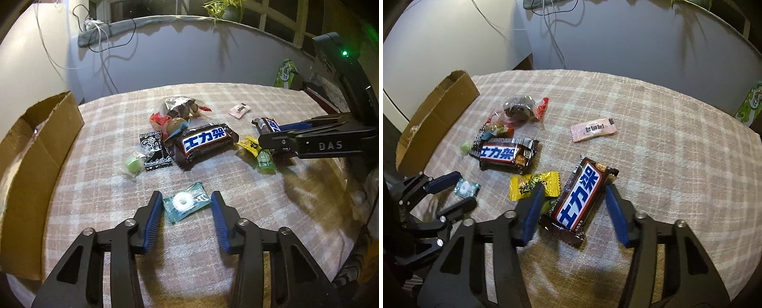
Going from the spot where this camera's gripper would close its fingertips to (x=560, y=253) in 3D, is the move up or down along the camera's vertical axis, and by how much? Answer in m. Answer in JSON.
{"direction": "down", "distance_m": 0.055}

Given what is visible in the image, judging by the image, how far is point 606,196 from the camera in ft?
0.37

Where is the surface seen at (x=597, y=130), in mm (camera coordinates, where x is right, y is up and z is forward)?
(25, 20, 156)

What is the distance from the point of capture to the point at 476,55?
0.35 m

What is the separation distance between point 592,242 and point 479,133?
0.639 feet

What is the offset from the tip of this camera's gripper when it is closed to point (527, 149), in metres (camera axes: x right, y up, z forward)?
(-0.051, 0.036, 0.020)

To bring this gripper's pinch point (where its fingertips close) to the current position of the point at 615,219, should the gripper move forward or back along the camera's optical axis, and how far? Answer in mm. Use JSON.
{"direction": "back", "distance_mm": 42}

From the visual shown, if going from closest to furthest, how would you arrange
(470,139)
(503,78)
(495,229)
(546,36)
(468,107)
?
(495,229)
(470,139)
(468,107)
(503,78)
(546,36)

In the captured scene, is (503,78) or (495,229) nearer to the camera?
(495,229)

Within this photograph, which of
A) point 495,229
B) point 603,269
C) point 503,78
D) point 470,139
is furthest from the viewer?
point 503,78

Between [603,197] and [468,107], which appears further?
[468,107]

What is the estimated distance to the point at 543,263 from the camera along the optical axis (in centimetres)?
9.9

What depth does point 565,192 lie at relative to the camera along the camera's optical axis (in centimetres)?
11.3

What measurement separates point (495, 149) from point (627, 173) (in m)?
0.14

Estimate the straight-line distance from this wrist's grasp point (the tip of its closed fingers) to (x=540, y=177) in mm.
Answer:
36

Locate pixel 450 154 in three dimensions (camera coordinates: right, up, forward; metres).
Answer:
(-0.208, -0.008, 0.180)

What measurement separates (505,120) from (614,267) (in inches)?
7.87

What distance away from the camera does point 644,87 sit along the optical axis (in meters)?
0.19

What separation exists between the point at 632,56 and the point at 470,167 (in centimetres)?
64.5

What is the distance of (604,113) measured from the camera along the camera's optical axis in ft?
0.57

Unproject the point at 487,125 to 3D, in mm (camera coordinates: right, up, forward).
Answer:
(-110, 31, 160)

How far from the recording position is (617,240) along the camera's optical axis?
10.4cm

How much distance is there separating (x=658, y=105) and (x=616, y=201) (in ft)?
0.49

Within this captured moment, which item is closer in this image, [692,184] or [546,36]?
[692,184]

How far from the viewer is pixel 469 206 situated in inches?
4.95

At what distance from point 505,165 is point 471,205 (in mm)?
65

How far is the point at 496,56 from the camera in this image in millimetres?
445
